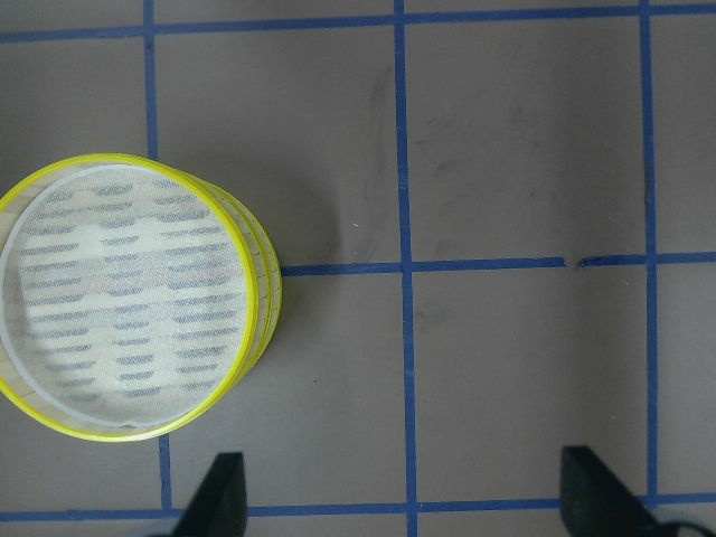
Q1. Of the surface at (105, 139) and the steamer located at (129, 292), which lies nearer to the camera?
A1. steamer located at (129, 292)

